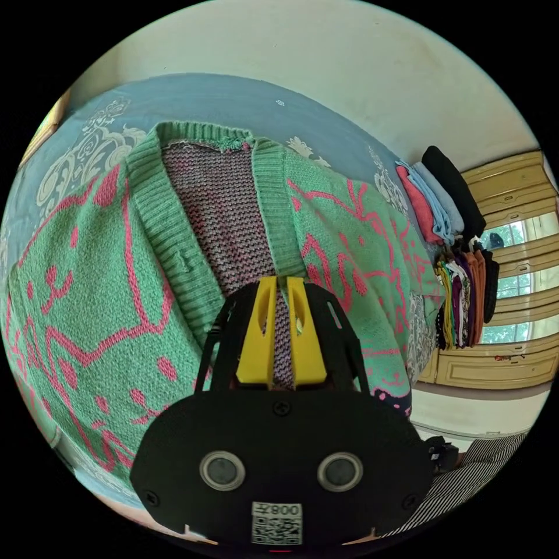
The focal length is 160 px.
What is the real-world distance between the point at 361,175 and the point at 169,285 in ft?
1.59

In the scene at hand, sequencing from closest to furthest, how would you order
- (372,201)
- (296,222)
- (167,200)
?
(167,200) → (296,222) → (372,201)

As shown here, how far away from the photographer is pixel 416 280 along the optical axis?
0.37 metres

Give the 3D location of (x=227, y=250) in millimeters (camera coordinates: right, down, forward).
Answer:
(-58, -37, 171)

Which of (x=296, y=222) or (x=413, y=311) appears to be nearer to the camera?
(x=296, y=222)

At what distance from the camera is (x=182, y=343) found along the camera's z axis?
13.5 centimetres

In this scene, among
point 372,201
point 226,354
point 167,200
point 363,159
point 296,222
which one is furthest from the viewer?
point 363,159

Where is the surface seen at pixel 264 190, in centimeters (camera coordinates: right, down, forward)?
(-2.2, -12.2, 19.4)

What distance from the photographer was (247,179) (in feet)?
0.61

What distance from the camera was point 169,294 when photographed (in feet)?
0.44

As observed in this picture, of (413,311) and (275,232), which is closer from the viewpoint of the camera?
(275,232)

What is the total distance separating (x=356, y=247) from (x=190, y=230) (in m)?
0.23

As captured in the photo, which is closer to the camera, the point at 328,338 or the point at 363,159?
the point at 328,338

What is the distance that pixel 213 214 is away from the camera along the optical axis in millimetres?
167

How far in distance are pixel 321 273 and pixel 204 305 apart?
14.2 centimetres

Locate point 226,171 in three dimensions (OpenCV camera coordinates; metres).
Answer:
(-0.070, -0.146, 0.176)

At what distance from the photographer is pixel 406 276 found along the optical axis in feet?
0.99

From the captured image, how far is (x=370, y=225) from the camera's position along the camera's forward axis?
26.9 cm

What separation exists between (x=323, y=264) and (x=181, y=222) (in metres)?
0.17

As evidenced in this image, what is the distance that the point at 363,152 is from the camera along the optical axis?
392mm

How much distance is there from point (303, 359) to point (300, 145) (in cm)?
36.9

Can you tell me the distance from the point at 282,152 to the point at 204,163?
0.392 ft

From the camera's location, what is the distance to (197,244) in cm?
15.4
